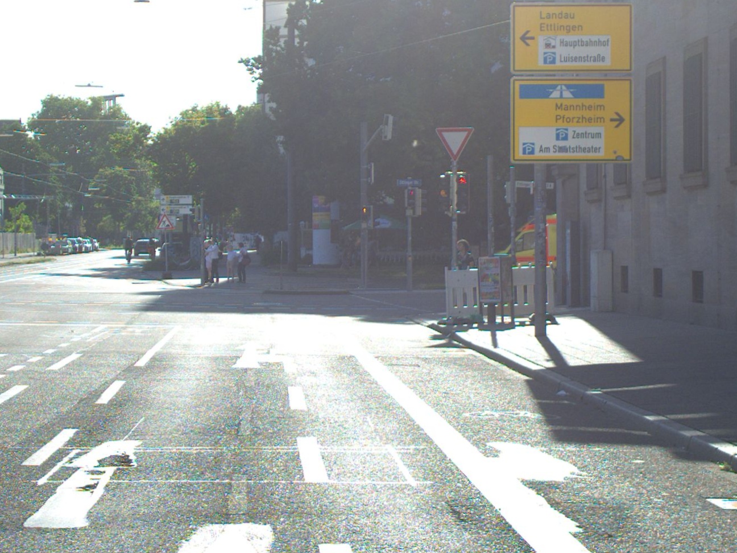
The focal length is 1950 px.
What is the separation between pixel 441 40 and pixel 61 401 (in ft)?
199

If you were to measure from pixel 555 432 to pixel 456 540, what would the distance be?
19.6 ft

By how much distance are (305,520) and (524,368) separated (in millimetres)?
14048

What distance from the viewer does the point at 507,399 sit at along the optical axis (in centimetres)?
1960

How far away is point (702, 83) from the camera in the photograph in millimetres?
33466

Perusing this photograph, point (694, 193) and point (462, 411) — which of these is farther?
point (694, 193)

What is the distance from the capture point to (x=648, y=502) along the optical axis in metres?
11.7

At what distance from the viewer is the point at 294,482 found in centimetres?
1263

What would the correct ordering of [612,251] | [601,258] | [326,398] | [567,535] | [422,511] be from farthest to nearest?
1. [601,258]
2. [612,251]
3. [326,398]
4. [422,511]
5. [567,535]

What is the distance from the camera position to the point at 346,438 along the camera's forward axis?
1547 cm

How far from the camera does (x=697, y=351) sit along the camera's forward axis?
2490 cm

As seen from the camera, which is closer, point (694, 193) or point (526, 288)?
point (694, 193)

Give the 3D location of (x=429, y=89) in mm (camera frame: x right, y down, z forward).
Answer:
(2440, -7386, 77691)

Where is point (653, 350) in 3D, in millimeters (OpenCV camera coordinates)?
(3694, 951, 25473)

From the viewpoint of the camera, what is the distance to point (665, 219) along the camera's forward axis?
3736 cm

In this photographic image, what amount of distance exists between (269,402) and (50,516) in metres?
8.06

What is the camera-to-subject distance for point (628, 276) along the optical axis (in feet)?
135

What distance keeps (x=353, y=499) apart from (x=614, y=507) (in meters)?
1.56

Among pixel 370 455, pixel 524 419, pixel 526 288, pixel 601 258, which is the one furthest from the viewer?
pixel 601 258

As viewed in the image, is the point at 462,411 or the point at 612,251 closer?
the point at 462,411

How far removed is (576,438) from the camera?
15.7 metres

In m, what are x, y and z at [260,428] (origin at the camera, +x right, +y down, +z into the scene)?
(-0.91, 1.26, 16.31)

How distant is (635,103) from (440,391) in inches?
512
